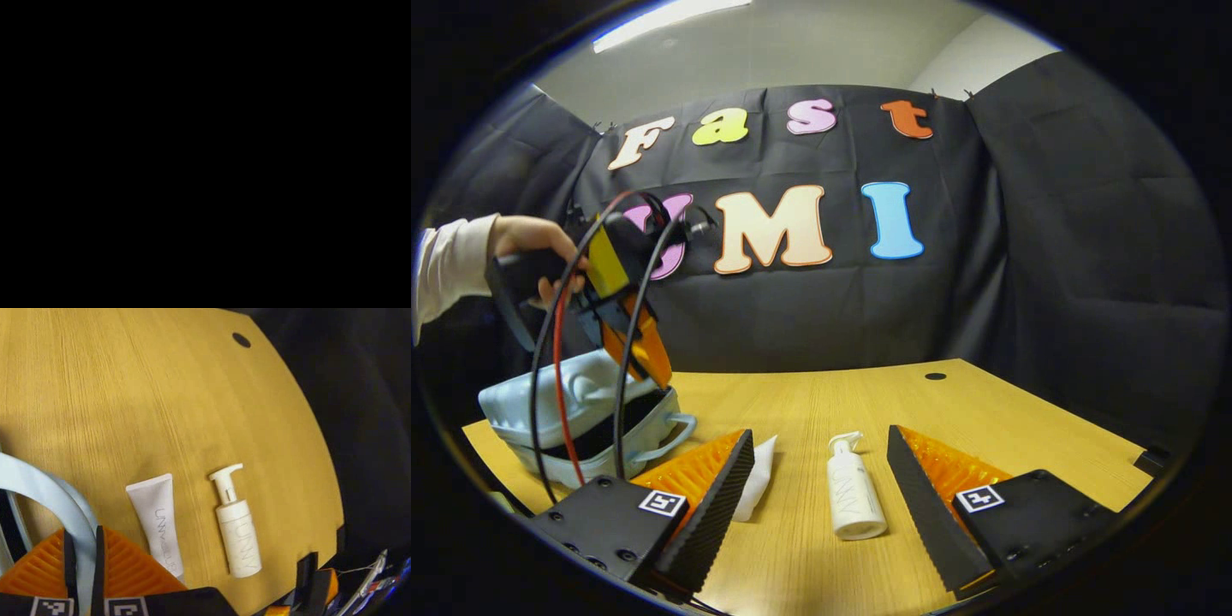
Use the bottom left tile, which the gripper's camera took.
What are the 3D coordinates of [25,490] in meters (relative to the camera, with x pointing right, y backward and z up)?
(-0.096, -0.111, -0.021)

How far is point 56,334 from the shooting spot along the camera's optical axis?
302mm

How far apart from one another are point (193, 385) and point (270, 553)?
1.105 ft

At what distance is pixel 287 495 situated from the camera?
431 mm

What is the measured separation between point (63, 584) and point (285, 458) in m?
0.436

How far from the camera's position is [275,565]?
376 millimetres

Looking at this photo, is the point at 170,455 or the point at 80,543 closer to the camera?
the point at 80,543

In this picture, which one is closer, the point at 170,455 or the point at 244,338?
the point at 170,455

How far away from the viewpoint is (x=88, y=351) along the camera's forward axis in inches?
12.67

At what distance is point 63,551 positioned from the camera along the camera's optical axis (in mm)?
105

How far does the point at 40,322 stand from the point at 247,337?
50.6 cm

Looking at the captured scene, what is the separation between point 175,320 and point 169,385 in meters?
0.230

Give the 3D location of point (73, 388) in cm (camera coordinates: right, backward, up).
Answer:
(-17.2, -28.8, 11.3)

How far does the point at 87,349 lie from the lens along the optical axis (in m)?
0.323

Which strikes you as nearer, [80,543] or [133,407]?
[80,543]

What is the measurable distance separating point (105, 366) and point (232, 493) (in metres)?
0.276

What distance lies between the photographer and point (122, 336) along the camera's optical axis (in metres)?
0.372

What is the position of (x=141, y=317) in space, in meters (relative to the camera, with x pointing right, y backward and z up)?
(-0.102, -0.423, 0.332)

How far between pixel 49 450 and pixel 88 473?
0.187 ft

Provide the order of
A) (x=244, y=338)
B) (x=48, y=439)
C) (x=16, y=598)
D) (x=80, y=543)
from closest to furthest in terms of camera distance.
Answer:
(x=16, y=598) → (x=80, y=543) → (x=48, y=439) → (x=244, y=338)

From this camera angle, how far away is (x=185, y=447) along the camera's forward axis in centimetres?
34.9

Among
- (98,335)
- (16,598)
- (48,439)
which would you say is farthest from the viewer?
(98,335)

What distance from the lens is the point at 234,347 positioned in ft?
1.751
